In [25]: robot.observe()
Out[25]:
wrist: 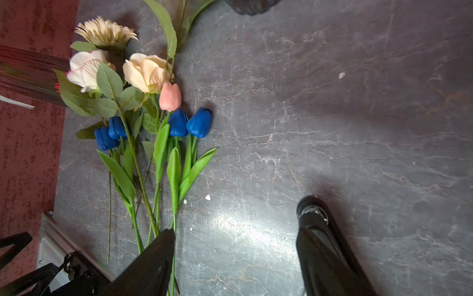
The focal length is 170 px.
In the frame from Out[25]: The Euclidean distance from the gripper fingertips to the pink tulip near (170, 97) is 23.5 centimetres.
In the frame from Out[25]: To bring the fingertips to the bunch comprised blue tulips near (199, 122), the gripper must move 5.1 centimetres left, 0.5 centimetres up and 17.0 centimetres forward.
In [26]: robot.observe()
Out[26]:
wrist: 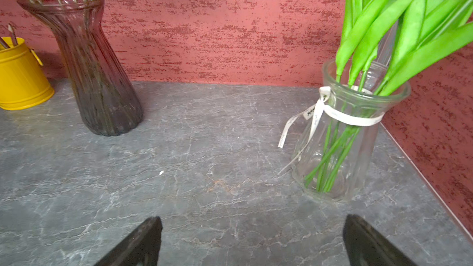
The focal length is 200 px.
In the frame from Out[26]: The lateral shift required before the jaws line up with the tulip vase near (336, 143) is 10.6 centimetres right.
